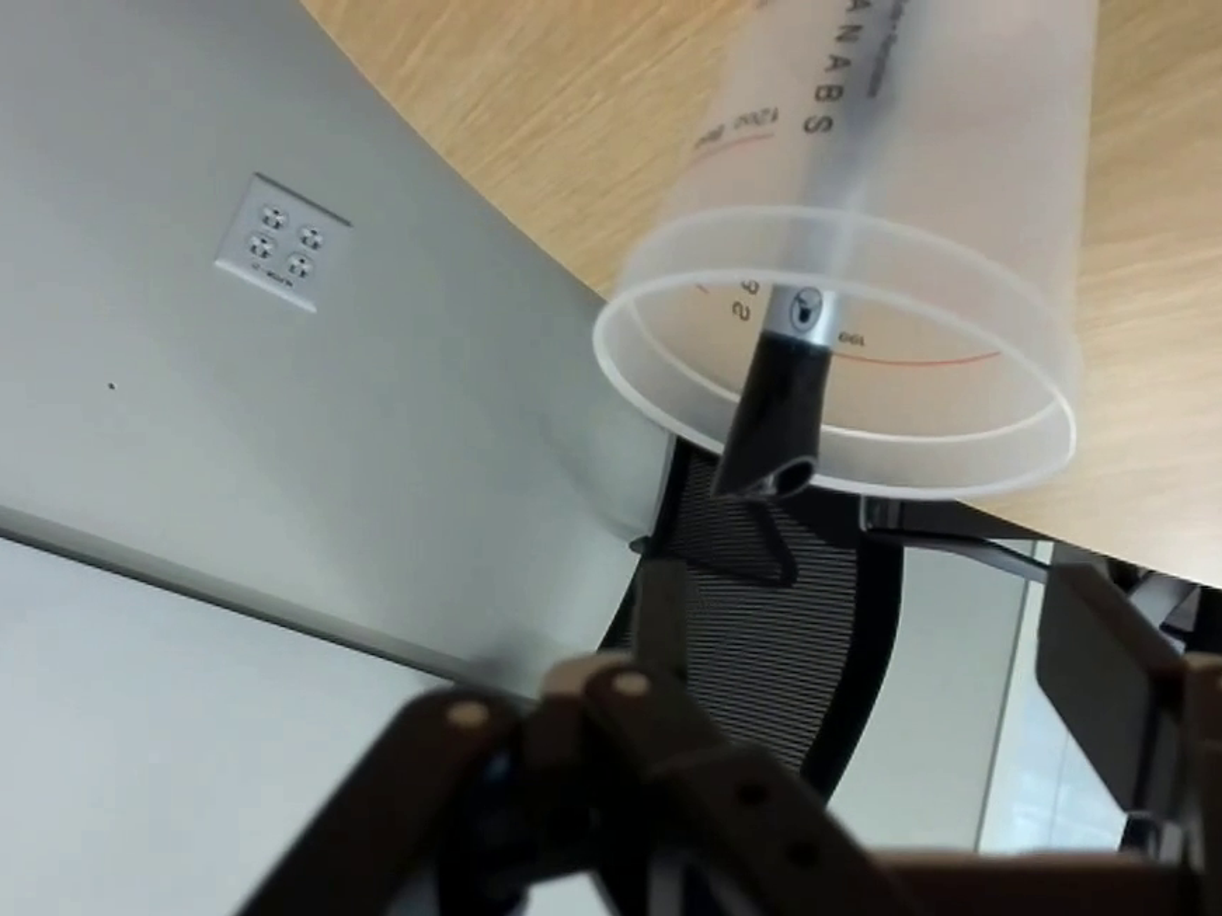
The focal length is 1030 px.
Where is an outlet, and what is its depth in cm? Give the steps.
Position in the image: (282, 241)
Edge pixels: (263, 289), (303, 196)
Apparent span = √((303 - 263)² + (289 - 196)²) = 101 px
True span ≈ 12.2 cm
Depth = focal length · true span / apparent span = 1030 · 12.2 / 101 = 124.4 cm
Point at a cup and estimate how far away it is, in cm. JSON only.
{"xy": [960, 253], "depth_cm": 15.2}
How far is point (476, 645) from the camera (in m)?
1.303
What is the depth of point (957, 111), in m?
0.162
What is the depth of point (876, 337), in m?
0.234
